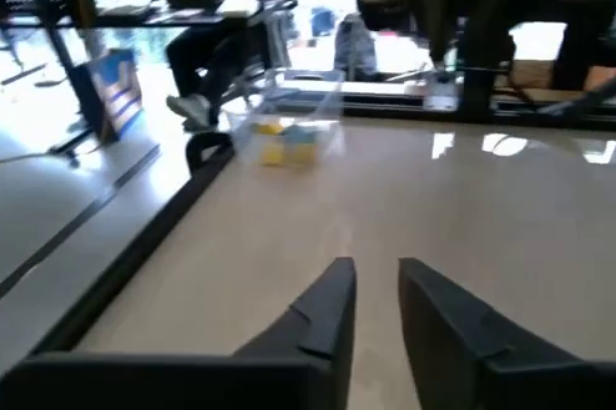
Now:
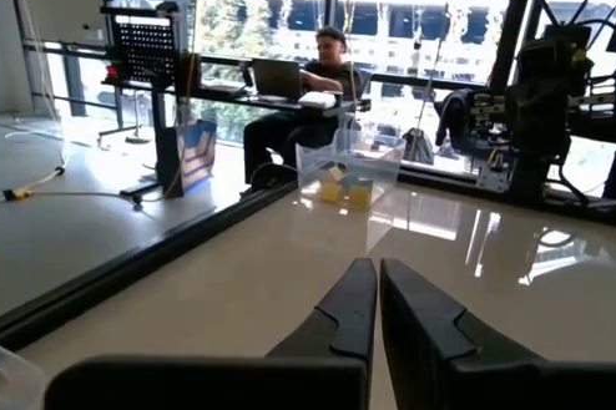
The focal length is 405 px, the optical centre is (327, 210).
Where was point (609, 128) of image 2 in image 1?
[557, 8]
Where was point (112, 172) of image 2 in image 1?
[32, 127]
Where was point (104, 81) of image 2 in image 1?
out of view
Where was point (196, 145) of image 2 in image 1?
[116, 80]
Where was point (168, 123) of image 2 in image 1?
[77, 62]
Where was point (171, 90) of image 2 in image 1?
[65, 23]
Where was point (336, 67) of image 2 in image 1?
out of view
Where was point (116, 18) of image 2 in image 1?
out of view
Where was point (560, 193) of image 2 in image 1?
[509, 101]
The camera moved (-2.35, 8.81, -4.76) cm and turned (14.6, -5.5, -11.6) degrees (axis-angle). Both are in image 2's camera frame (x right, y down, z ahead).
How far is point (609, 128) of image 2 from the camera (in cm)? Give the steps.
Match in image 1: (557, 8)
Lens distortion: small
With the camera's turn undone = (557, 8) rotated by (-14.6, 5.5, 11.6) degrees = (617, 167)
Parallax in y = 167 - 128 = 39 px
Pixels from centre = 167 - 210 = -43 px
Depth = (focal length · move down - pixels from centre · move ahead) / parallax = (405 · 8.81 - (-43) · (-4.76)) / 39 = (3568.05 - 204.68) / 39 = 3363.37 / 39 = 86.2 cm
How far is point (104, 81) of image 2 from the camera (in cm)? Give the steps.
Match in image 1: out of view, so can't triangulate
Estimated depth ≈ 251.4 cm
